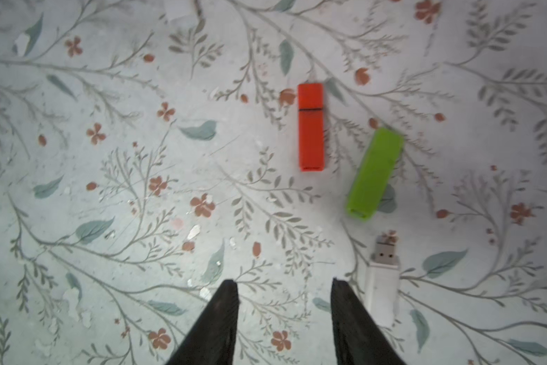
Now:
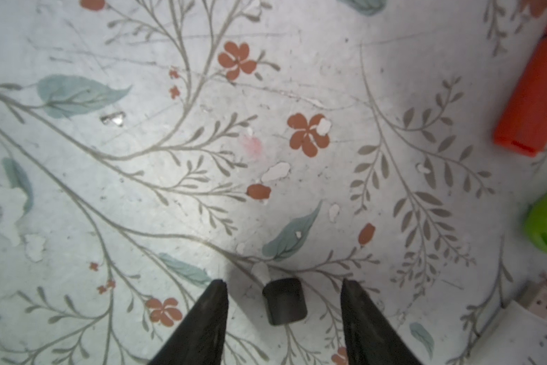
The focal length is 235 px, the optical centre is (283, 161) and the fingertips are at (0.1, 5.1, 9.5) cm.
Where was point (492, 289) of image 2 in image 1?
[355, 257]
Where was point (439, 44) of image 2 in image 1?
[249, 136]
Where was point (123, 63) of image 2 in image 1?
[109, 207]
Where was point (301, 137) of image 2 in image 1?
[199, 208]
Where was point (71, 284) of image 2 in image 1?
[107, 336]
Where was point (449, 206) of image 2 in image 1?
[297, 214]
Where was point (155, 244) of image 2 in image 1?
[145, 296]
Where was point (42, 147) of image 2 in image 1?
[82, 261]
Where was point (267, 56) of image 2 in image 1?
[170, 177]
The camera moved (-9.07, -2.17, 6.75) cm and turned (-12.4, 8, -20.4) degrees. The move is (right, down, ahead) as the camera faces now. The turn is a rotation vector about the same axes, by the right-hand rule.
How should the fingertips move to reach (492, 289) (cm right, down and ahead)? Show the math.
In image 1: (355, 257)
Lens distortion: small
Corrected for the turn = (355, 257) rotated by (12.4, -8, 20.4) degrees = (292, 213)
Disparity in x = 292 - 492 = -200 px
Pixels from centre = 292 - 283 = 9 px
Depth = (focal length * move right - pixels from centre * move ahead) / disparity = (235 * (-9.07) - 9 * 6.75) / (-200) = (-2131.45 - 60.75) / (-200) = -2192.2 / (-200) = 11.0 cm
Right of the camera ≈ 9.8 cm
Down from the camera ≈ 5.7 cm
Offset = (right, down, depth) - fingertips = (9.8, 5.7, 11.0) - (0.1, 5.1, 9.5) = (9.7, 0.6, 1.5) cm
Between the fingers? no
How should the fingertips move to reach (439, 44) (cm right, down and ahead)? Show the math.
In image 1: (249, 136)
Lens distortion: small
Corrected for the turn = (249, 136) rotated by (12.4, -8, 20.4) degrees = (234, 64)
Disparity in x = 234 - 439 = -205 px
Pixels from centre = 234 - 283 = -49 px
Depth = (focal length * move right - pixels from centre * move ahead) / disparity = (235 * (-9.07) - (-49) * 6.75) / (-205) = (-2131.45 - (-330.75)) / (-205) = -1800.7 / (-205) = 8.8 cm
Right of the camera ≈ 5.8 cm
Down from the camera ≈ -4.1 cm
Offset = (right, down, depth) - fingertips = (5.8, -4.1, 8.8) - (0.1, 5.1, 9.5) = (5.7, -9.2, -0.7) cm
Between the fingers? no
